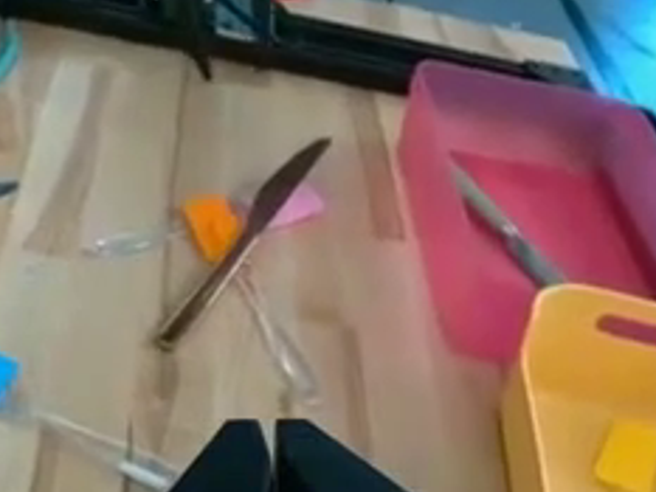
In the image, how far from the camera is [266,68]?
30.76 inches

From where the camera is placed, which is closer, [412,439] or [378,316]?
[412,439]

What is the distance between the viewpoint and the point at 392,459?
1.619 feet

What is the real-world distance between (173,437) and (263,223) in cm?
18.5

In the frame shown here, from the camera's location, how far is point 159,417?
0.465 metres

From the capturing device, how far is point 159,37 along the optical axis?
0.755m

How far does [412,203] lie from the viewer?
2.208ft

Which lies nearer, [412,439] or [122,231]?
[412,439]

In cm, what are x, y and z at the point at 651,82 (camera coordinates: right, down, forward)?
(103.0, -52.2, 319.0)

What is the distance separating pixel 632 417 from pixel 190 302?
27.0 cm

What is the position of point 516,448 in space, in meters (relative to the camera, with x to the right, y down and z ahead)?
(0.097, 0.107, 0.494)

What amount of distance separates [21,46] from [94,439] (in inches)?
15.06

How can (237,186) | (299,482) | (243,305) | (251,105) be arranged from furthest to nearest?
(251,105)
(237,186)
(243,305)
(299,482)

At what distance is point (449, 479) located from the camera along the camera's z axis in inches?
19.50

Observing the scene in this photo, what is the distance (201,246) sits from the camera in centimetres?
57.5

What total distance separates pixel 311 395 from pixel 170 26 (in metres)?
0.379

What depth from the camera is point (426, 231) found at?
636 millimetres

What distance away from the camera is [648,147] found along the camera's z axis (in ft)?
2.391

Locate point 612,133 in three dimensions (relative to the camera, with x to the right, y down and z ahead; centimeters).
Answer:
(21.9, -8.7, 76.7)

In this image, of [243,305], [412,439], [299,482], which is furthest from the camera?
[243,305]

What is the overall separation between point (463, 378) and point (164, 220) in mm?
211

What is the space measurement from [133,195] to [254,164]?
0.105m

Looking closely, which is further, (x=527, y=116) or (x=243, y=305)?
(x=527, y=116)
